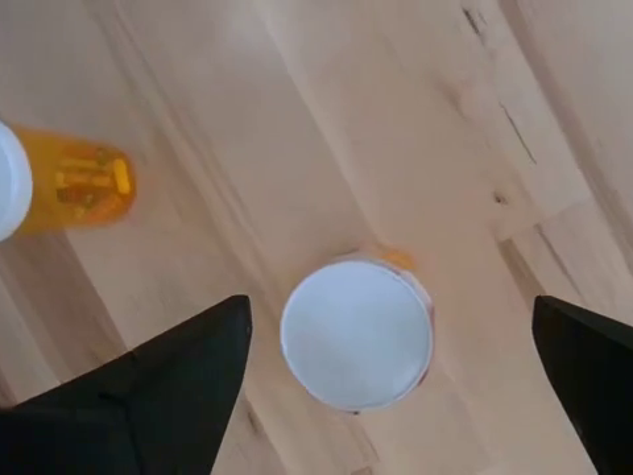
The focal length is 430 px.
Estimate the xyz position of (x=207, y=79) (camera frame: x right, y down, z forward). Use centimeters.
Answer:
(-4.8, -7.0, 19.6)

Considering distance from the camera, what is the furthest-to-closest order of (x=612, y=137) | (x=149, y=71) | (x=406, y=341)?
(x=149, y=71), (x=612, y=137), (x=406, y=341)

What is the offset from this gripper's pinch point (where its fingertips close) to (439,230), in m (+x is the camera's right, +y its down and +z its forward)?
(0.031, -0.022, 0.071)

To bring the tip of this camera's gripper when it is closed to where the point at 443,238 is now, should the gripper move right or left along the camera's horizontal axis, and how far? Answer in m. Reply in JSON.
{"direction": "right", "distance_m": 0.033}

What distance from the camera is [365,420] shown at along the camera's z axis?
194 millimetres

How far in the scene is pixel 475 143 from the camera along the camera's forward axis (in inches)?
6.77

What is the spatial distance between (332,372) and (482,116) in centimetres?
11.8

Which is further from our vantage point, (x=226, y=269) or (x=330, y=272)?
(x=226, y=269)

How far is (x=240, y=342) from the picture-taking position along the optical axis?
101 mm

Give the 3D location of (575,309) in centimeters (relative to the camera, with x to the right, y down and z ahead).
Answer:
(5.8, 1.6, 9.1)

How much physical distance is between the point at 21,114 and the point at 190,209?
9.6 cm

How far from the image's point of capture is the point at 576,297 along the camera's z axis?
168 millimetres

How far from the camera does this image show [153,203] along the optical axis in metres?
0.207

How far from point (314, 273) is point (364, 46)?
0.107 m

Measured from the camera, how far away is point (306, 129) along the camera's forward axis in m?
0.188

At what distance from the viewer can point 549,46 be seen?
16.2cm

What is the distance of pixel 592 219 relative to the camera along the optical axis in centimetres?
16.4

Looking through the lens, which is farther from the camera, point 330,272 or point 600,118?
point 600,118

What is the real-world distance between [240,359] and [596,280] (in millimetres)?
148

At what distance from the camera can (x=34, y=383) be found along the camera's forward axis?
0.232 meters

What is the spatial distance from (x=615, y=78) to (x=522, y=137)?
0.135ft

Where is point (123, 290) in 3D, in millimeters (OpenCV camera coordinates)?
(-92, 26, 215)

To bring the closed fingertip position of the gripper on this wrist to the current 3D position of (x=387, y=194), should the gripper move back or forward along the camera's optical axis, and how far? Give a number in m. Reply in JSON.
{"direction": "forward", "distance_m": 0.075}

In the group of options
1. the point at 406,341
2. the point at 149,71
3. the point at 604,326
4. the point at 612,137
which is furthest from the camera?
the point at 149,71

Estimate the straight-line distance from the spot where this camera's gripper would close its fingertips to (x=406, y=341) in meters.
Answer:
0.017

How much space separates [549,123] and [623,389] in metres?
0.125
